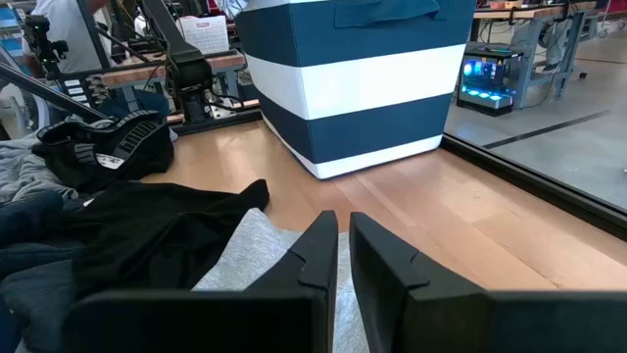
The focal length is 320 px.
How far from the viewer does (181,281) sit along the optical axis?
26.6cm

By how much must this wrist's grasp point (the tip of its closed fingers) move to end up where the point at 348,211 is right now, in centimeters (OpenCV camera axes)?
(3.3, 2.4, 28.2)

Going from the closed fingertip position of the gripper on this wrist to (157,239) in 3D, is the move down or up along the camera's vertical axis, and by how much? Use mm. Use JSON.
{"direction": "down", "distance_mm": 39}

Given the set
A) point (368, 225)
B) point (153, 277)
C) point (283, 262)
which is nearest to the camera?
point (283, 262)

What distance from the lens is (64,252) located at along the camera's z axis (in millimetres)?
321

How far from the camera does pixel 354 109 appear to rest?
0.42m

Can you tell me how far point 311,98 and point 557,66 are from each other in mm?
4237

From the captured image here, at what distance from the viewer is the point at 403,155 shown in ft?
1.64

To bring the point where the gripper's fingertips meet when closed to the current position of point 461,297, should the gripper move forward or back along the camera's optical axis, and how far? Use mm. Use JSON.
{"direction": "back", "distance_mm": 68}

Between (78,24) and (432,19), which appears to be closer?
(432,19)

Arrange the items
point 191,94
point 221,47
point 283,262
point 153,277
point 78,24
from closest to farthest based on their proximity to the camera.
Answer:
1. point 283,262
2. point 153,277
3. point 191,94
4. point 78,24
5. point 221,47

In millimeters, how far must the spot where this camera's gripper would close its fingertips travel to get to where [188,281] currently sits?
213

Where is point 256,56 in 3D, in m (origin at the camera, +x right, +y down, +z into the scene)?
(-0.091, -0.191, 0.502)

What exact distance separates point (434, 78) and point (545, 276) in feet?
0.95

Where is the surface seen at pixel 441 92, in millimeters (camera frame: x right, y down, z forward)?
(191, -125, 469)

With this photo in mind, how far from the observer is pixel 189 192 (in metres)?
0.42

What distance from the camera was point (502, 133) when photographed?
2826 mm

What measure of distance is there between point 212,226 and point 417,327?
308 millimetres

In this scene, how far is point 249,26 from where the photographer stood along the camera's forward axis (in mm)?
467

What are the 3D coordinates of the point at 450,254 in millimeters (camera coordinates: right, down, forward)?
(134, 76, 307)

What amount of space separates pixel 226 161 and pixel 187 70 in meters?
0.23

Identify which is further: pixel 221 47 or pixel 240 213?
pixel 221 47

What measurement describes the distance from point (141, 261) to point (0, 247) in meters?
0.18

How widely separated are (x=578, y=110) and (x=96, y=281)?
4.06 meters

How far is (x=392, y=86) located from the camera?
428 millimetres

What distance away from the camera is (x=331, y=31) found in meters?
0.36

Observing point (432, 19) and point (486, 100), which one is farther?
point (486, 100)
